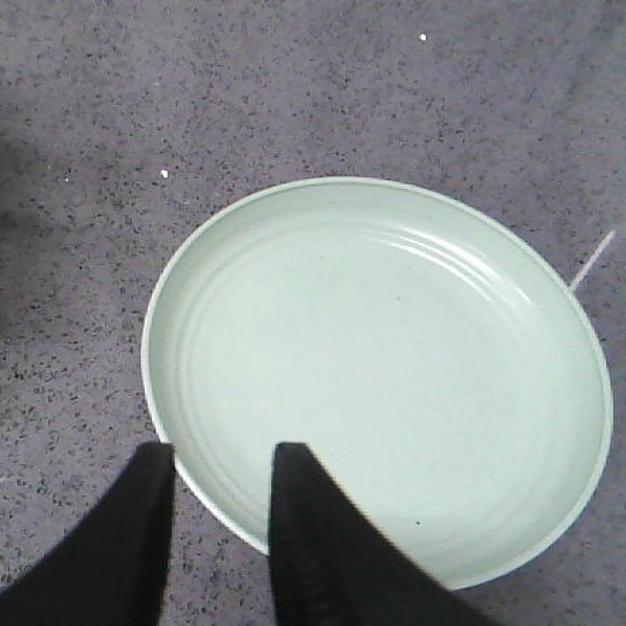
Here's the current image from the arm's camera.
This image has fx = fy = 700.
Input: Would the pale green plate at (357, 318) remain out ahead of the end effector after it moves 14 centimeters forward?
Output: yes
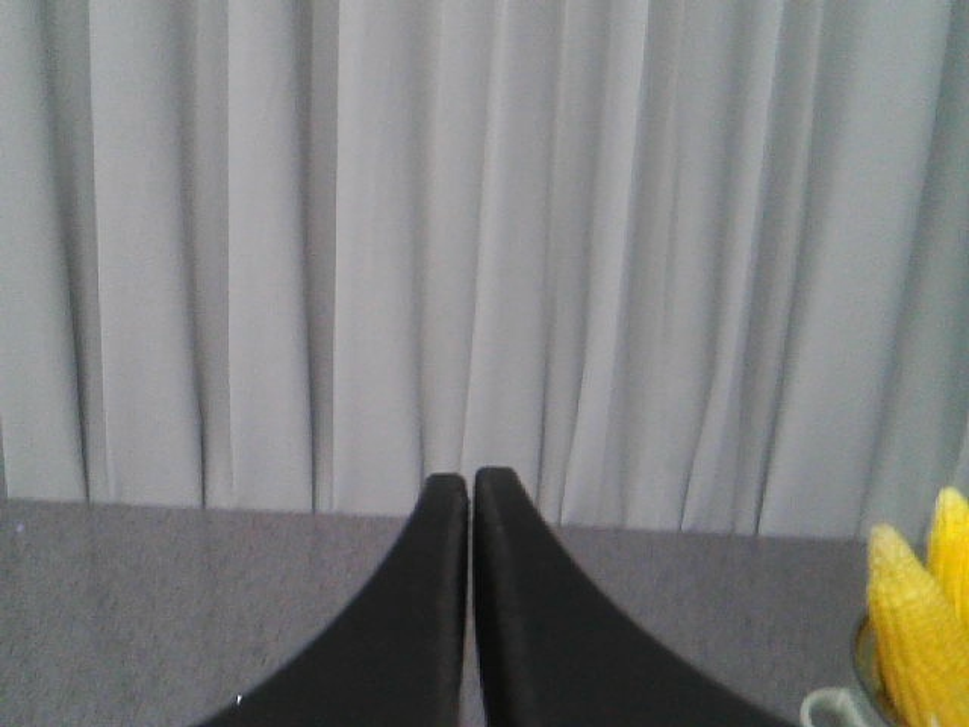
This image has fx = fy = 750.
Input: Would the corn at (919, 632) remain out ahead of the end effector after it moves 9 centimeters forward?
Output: yes
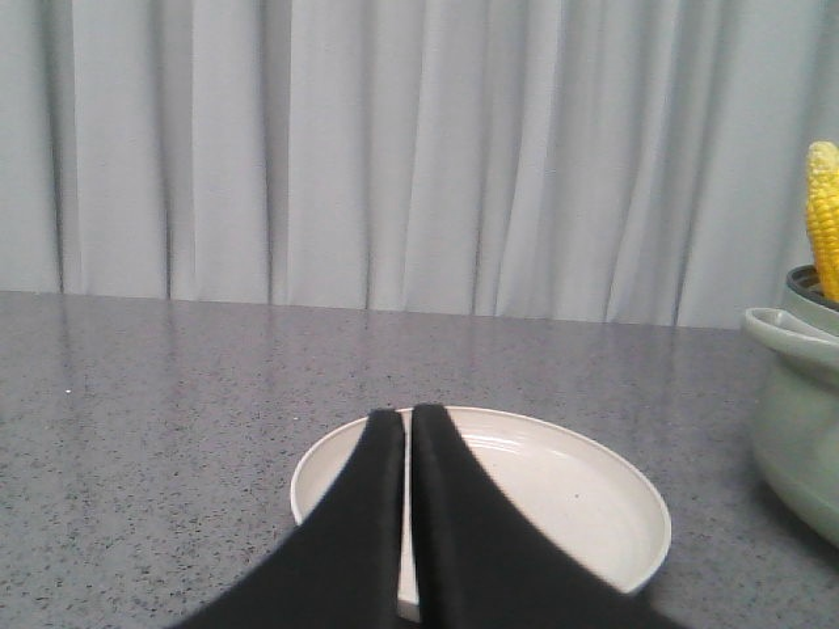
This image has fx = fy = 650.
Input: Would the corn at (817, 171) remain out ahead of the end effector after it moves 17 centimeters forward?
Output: yes
